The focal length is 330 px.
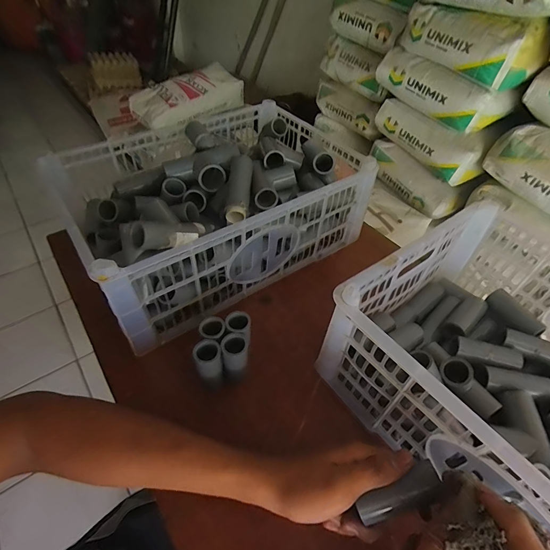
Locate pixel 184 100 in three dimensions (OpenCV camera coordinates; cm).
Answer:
(-44.3, -85.4, 159.6)

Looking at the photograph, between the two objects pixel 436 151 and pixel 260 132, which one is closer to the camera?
pixel 260 132

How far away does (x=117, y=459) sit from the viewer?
28.7cm

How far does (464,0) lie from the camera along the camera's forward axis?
78.9 centimetres

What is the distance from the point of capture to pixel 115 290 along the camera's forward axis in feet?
1.055

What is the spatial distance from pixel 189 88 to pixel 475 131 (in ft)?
4.482

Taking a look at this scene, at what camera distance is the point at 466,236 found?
1.435ft

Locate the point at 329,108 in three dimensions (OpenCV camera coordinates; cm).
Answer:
(22.2, -67.8, 133.1)

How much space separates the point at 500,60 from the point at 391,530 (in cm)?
96.7

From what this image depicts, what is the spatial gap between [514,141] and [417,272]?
687mm

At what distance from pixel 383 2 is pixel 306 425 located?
124.6 centimetres

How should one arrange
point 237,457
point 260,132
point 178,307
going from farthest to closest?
point 260,132 → point 178,307 → point 237,457

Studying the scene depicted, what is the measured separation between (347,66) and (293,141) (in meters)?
0.830

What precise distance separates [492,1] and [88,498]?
1651 millimetres

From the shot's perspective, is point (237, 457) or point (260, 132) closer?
point (237, 457)

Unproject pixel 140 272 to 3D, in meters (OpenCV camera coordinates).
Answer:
(-0.134, -0.002, 0.327)

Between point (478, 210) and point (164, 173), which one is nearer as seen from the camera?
point (478, 210)

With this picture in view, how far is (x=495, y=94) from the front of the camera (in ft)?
2.682

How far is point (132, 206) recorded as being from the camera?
46.7 centimetres

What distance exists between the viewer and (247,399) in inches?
15.21

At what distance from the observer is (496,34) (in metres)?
0.755

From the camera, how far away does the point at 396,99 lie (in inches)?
40.12

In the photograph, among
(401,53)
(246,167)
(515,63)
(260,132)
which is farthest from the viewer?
(401,53)
